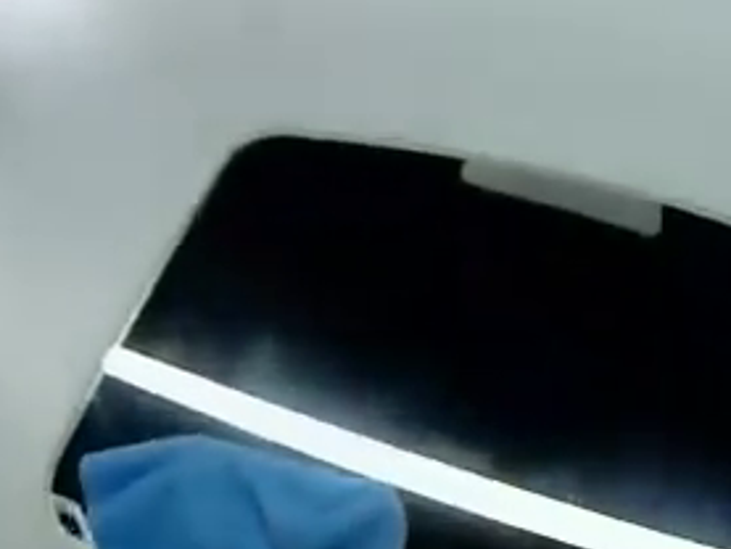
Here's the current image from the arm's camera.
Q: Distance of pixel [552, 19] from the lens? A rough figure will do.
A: 24 centimetres
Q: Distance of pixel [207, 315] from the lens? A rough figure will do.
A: 17 centimetres
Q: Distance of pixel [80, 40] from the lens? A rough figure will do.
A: 32 centimetres
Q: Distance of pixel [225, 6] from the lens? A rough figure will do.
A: 29 centimetres
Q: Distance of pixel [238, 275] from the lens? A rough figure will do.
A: 17 centimetres
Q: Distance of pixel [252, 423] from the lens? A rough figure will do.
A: 14 centimetres
